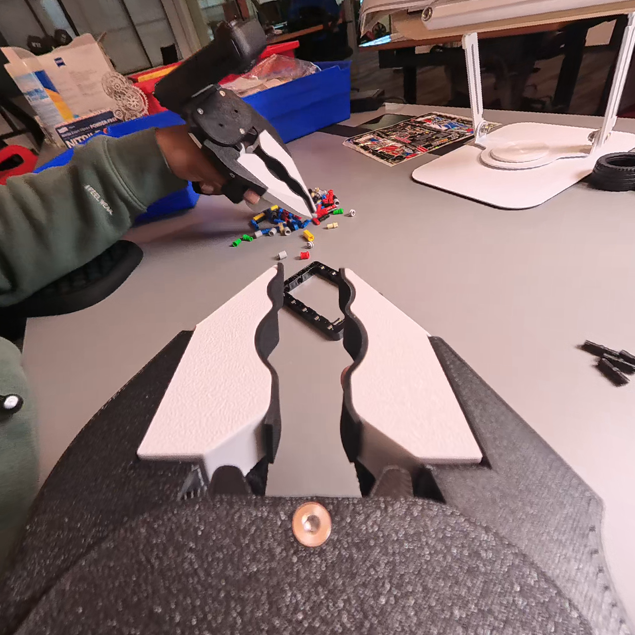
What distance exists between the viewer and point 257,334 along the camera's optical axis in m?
0.094

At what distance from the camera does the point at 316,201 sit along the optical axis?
41.3 cm

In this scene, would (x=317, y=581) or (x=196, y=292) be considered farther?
(x=196, y=292)

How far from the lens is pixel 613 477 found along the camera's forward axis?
0.516 feet

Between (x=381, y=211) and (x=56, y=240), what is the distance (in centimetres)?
35.5

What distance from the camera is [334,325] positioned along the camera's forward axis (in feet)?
0.821

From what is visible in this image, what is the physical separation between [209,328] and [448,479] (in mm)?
71

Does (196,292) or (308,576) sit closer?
(308,576)

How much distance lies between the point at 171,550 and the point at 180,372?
0.134 feet

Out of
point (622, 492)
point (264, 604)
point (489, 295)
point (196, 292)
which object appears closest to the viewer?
point (264, 604)

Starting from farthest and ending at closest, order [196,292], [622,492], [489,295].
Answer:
[196,292] > [489,295] > [622,492]

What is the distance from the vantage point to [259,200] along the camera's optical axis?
0.353 meters

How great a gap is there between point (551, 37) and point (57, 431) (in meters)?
2.466

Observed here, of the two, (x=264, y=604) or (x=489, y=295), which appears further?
(x=489, y=295)

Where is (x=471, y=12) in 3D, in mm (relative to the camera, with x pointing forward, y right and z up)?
(293, 146, 292)

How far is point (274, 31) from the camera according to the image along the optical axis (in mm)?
3245

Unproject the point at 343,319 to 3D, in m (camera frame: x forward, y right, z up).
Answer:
(0.254, 0.019, -0.001)

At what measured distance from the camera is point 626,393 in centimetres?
18.2

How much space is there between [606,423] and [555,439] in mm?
28

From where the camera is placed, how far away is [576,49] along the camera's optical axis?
1439 mm

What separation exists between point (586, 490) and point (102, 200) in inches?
17.82

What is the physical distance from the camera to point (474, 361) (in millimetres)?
213

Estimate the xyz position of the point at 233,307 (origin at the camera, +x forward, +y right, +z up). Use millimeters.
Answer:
(105, -28, 4)
